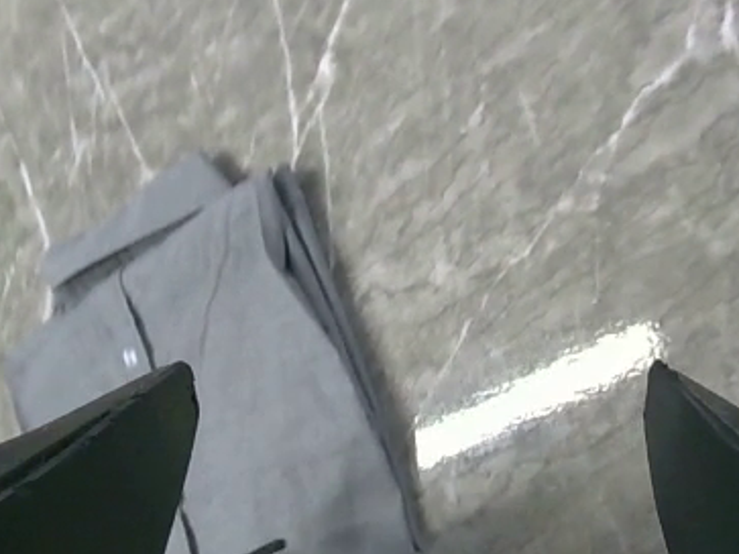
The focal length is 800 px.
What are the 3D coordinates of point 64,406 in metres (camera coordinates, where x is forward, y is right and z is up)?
(0.543, -0.200, -0.085)

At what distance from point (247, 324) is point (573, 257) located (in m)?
0.18

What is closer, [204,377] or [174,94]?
[204,377]

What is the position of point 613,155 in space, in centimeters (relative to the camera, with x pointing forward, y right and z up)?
(34.9, 10.9, 5.4)

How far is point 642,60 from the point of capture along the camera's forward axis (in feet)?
1.13

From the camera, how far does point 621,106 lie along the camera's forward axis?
13.75 inches

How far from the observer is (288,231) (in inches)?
17.01

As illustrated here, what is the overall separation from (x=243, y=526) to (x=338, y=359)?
0.11 m

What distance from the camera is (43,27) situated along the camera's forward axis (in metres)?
0.62

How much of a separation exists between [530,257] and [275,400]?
156 mm

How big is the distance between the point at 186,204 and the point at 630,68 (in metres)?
0.26

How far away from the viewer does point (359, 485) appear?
15.94 inches

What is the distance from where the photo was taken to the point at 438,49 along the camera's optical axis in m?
0.41

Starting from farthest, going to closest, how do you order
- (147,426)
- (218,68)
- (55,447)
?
(218,68), (147,426), (55,447)

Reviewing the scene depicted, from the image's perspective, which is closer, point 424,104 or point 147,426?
point 147,426

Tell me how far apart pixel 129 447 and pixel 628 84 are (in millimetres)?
293

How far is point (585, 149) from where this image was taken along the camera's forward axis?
35.8 centimetres

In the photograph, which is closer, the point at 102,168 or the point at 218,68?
the point at 218,68

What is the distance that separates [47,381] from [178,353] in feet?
0.52

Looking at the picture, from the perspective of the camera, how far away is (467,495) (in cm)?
37.9

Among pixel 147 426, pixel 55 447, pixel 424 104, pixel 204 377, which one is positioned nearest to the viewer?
pixel 55 447

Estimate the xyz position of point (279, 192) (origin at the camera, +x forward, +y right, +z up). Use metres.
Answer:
(0.441, -0.048, 0.045)

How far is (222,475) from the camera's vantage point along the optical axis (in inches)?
17.36
